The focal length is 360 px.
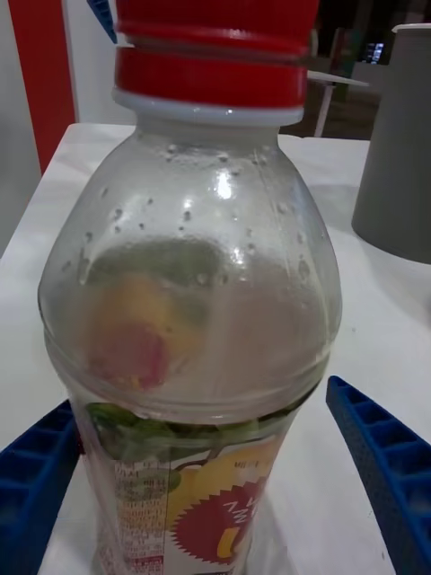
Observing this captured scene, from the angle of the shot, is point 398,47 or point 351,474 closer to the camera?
point 351,474

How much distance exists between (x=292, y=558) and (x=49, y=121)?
1.26 metres

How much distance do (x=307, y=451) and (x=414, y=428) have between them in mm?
79

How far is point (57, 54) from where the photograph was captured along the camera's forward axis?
4.112 feet

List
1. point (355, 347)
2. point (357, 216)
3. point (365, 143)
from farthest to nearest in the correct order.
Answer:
point (365, 143)
point (357, 216)
point (355, 347)

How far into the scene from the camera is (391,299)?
35.1 centimetres

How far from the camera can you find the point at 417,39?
33.5cm

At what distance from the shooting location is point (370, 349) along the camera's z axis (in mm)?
288

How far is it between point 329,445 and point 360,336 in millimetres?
116

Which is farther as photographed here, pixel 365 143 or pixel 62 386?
pixel 365 143

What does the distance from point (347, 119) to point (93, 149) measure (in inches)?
159.37

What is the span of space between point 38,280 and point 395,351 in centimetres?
31.3

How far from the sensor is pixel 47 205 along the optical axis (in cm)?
44.2

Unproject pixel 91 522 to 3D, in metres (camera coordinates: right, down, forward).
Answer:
(-0.057, 0.111, 0.166)

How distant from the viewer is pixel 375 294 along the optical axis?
0.36 metres

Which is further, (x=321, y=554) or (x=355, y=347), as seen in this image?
(x=355, y=347)

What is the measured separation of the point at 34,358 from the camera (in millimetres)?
241

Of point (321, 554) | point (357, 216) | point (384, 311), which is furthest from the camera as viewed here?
point (357, 216)

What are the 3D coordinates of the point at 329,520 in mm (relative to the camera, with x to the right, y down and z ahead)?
(60, 118, 178)

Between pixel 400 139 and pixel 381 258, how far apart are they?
0.434ft

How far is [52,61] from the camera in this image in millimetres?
1180

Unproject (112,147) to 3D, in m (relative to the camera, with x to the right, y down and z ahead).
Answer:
(-0.195, -0.281, 0.693)

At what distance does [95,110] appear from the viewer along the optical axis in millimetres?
1884
